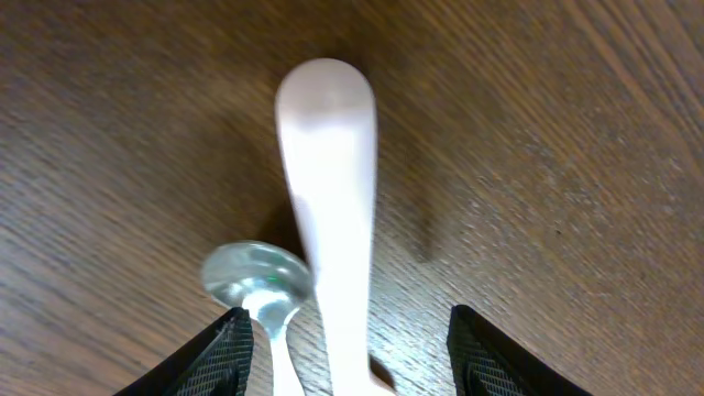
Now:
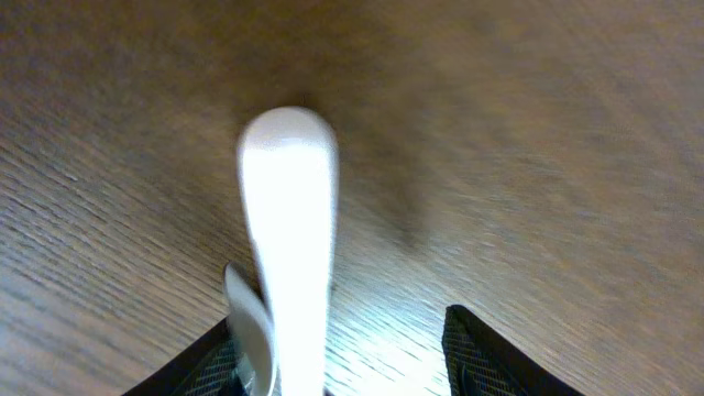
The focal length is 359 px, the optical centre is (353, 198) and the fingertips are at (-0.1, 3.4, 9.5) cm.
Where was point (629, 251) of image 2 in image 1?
[623, 245]
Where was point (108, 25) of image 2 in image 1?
out of view
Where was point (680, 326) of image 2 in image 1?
[675, 331]
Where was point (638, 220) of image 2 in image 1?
[636, 212]
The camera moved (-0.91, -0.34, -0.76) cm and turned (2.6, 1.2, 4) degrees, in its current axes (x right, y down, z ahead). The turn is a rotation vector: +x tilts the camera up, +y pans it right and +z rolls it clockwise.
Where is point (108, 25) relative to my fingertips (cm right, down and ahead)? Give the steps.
Same point in image 1: out of view, so can't triangulate
Depth: about 7.8 cm
Right of the camera = (x - centre x) * depth / focal length = (108 - 353) * 7.8 / 359 = -5.3 cm
Down from the camera = (y - centre y) * depth / focal length = (25 - 198) * 7.8 / 359 = -3.8 cm
Offset = (right, down, depth) - fingertips = (-5.3, -3.8, 7.8) - (-0.1, 3.4, 9.5) = (-5.2, -7.2, -1.7) cm
If I closed now, would that point be between the fingertips? no
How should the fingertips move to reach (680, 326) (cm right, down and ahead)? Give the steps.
Same point in image 1: (675, 331)
Lens distortion: small
With the camera's turn undone = (675, 331) rotated by (-2.6, -1.2, -4) degrees = (676, 324)
Parallax in x = 676 - 680 = -4 px, too small to triangulate
Depth: about 14.0 cm
Right of the camera = (x - centre x) * depth / focal length = (680 - 353) * 14.0 / 359 = 12.8 cm
Down from the camera = (y - centre y) * depth / focal length = (326 - 198) * 14.0 / 359 = 5.0 cm
Offset = (right, down, depth) - fingertips = (12.8, 5.0, 14.0) - (-0.1, 3.4, 9.5) = (12.9, 1.6, 4.5) cm
If I closed now, would that point be between the fingertips? no
